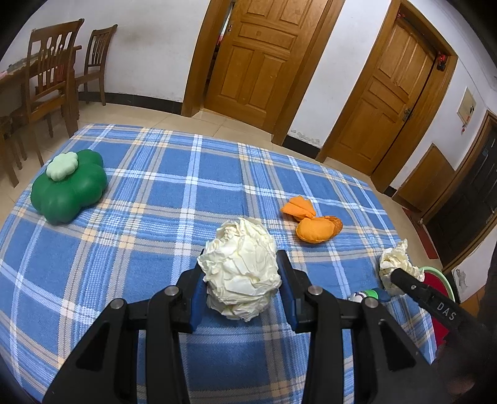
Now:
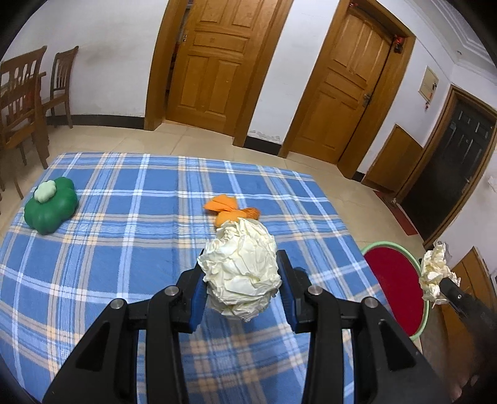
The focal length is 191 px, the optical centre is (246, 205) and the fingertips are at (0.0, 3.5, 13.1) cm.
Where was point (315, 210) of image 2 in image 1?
[378, 223]
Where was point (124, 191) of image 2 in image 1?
[172, 177]
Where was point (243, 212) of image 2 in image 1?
[328, 220]
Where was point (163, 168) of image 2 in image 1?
[220, 154]
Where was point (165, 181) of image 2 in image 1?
[225, 170]
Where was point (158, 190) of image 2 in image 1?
[219, 181]
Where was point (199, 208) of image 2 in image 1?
[273, 209]
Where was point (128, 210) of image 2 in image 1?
[179, 203]
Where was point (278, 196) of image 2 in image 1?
[346, 204]
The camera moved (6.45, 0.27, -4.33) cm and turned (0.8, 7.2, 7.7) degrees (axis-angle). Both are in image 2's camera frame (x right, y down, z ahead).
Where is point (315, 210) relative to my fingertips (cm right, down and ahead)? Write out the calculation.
Same point in image 1: (378, 223)
Lens distortion: too large to triangulate
Depth by eye ≈ 32.1 cm
Right of the camera ≈ 12.3 cm
Down from the camera ≈ 0.8 cm
Offset = (right, down, depth) − fingertips = (12.3, 0.8, 32.1) − (0.0, 3.5, 13.1) = (12.3, -2.7, 19.0) cm
Would closing now pinch that exact spot? no
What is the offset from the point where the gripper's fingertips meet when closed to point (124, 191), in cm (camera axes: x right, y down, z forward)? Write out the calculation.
Same point in image 1: (172, 177)
Lens distortion: too large to triangulate
Depth by eye ≈ 22.9 cm
Right of the camera ≈ -17.2 cm
Down from the camera ≈ -2.0 cm
Offset = (right, down, depth) − fingertips = (-17.2, -2.0, 22.9) − (0.0, 3.5, 13.1) = (-17.2, -5.5, 9.8) cm
Would closing now pinch that exact spot? no
